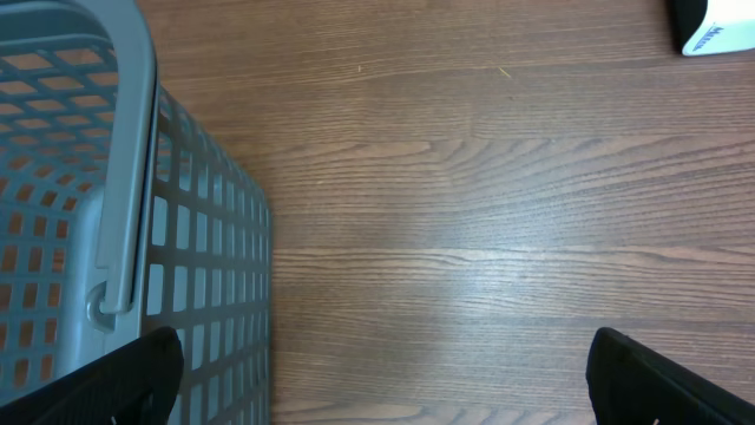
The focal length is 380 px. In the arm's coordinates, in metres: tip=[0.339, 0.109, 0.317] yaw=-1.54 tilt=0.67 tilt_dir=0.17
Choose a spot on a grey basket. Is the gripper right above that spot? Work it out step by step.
Grey basket: at (135, 213)
Where the gripper would land: (410, 306)
Offset right in the image ≈ -0.106 m
Offset up in the image ≈ 0.045 m
Image right, in the arm's axes = (cos(yaw), sin(yaw)) = (cos(-1.54), sin(-1.54)) = (0.031, -1.000)
Image up, in the arm's axes = (-sin(yaw), cos(yaw)) = (1.000, 0.031)
Move = offset right * image right + offset up * image up = -0.106 * (0.031, -1.000) + 0.045 * (1.000, 0.031) = (0.042, 0.107) m
Goal = tip + move = (0.339, 0.109) + (0.042, 0.107) = (0.381, 0.216) m
Distance to move = sqrt(0.042^2 + 0.107^2) = 0.115 m
Lined up (within 0.02 m)? 0.115 >= 0.02, so no
